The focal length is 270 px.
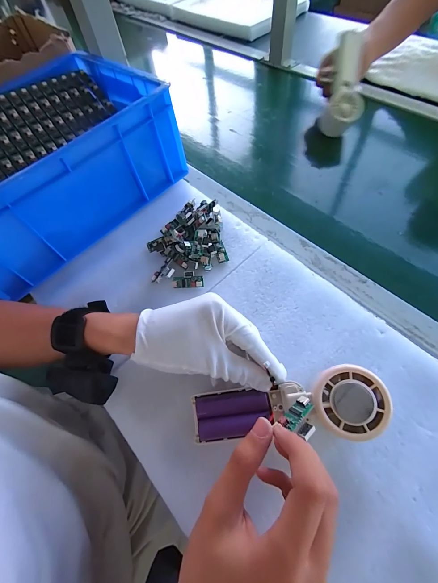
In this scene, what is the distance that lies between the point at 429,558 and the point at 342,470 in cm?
7.5

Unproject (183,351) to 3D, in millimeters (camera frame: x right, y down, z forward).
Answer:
(-31, 52, 229)

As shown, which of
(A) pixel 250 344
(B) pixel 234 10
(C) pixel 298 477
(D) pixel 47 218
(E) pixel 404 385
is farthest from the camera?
(B) pixel 234 10

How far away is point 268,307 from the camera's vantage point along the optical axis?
313 mm

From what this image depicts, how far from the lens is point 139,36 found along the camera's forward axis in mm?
1112

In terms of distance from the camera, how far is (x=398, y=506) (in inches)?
8.58

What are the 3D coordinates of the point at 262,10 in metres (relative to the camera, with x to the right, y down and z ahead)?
(0.148, -0.966, 0.920)

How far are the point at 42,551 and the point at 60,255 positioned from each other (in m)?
0.301

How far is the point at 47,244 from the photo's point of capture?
34.1 cm

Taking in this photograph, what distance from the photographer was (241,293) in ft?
1.063

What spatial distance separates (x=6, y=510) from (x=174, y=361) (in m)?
0.150

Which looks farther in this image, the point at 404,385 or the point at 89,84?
the point at 89,84

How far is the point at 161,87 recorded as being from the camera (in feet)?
1.102

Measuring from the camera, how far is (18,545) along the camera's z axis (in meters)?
0.184

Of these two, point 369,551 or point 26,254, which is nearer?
point 369,551

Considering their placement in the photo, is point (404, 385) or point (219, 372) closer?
point (219, 372)

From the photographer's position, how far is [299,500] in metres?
0.151

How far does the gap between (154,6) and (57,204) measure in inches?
43.48

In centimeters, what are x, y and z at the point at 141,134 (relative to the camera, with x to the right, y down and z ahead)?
(-10.1, -20.6, 35.2)

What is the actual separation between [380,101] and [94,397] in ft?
2.459

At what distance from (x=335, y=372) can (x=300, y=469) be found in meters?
0.084

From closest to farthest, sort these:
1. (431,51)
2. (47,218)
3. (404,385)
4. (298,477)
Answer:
1. (298,477)
2. (404,385)
3. (47,218)
4. (431,51)

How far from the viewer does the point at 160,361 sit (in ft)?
0.752
